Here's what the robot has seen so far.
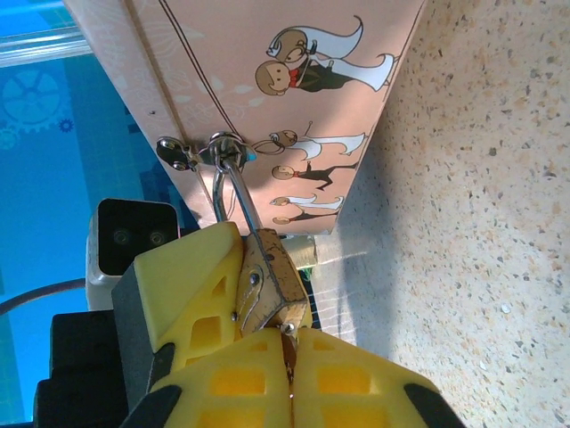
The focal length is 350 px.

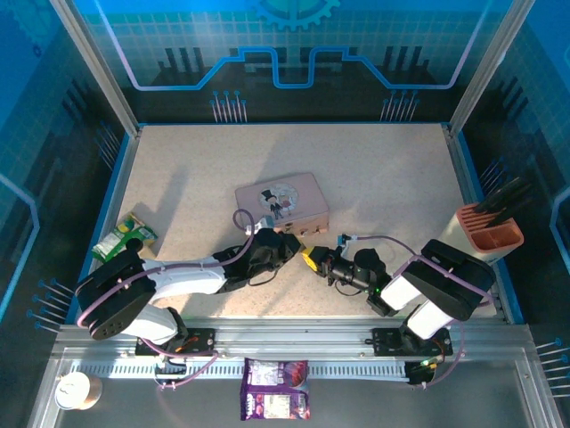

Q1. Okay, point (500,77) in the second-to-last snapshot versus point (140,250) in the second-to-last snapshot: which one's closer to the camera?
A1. point (500,77) in the second-to-last snapshot

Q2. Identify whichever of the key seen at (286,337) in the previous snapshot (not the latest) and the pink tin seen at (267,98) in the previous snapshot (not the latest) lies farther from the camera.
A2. the pink tin

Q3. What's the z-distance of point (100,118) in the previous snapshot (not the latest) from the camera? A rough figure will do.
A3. 29 inches

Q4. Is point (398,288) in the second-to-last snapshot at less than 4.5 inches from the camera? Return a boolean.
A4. false

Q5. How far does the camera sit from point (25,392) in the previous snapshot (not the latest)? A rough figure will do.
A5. 27 inches

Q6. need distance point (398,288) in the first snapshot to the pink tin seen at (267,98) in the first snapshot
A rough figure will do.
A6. 7 inches

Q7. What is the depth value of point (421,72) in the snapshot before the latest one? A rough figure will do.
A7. 6 inches

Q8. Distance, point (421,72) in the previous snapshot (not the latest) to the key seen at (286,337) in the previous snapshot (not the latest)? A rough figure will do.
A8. 5 inches

